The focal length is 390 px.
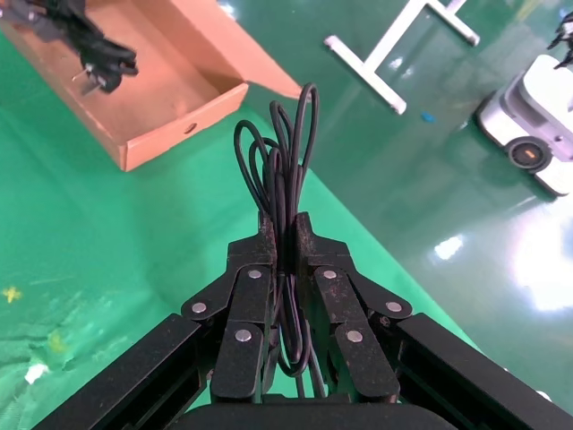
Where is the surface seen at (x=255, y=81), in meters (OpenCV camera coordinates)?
(-0.039, -0.166, 0.488)

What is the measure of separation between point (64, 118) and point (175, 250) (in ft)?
0.644

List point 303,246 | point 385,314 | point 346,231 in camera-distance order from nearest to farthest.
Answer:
1. point 385,314
2. point 303,246
3. point 346,231

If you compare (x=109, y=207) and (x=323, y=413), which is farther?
(x=109, y=207)

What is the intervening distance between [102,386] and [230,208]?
37.9 centimetres

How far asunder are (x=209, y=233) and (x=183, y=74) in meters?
0.233

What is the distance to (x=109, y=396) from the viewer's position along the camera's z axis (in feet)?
0.231

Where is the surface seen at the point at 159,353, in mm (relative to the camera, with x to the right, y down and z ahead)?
(-27, 30, 82)

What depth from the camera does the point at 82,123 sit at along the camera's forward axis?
41.6 centimetres

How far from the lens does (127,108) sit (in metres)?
0.452

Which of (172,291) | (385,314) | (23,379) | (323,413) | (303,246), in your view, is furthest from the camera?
(172,291)

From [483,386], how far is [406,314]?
0.084 feet

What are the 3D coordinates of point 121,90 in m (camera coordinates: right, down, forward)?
(-0.200, -0.150, 0.460)

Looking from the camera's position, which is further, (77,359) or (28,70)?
(28,70)

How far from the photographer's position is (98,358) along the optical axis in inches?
12.70

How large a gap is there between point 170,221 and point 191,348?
334mm

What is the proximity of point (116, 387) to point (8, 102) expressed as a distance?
1.463 feet

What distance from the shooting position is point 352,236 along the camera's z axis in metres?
0.503

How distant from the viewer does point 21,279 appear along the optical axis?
324 millimetres

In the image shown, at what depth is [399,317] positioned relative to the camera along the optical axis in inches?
3.91

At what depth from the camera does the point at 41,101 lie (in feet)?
1.356

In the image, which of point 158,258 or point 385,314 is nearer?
point 385,314

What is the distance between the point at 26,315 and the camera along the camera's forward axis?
31.3 centimetres
